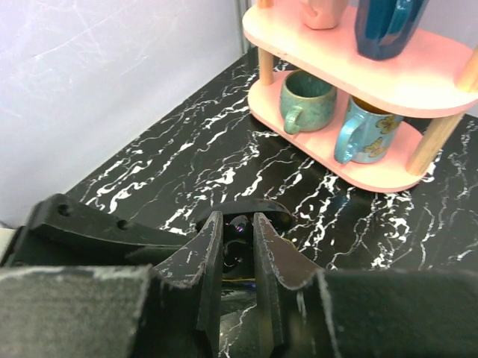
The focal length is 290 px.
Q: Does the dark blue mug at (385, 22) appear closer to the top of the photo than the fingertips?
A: Yes.
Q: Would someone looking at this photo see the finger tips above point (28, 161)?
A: No.
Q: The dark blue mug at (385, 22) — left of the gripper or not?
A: No.
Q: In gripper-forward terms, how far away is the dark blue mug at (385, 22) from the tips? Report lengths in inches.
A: 11.4 in.
